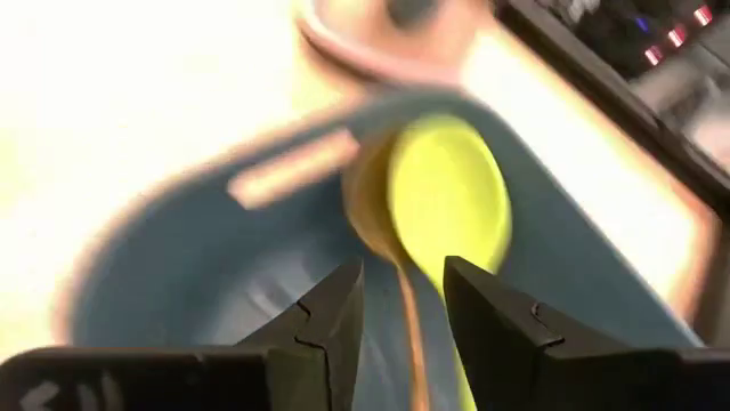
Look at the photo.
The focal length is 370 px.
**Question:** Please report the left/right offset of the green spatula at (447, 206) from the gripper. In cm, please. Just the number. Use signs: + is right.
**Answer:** 2.1

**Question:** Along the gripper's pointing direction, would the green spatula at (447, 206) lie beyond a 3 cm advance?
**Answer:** yes

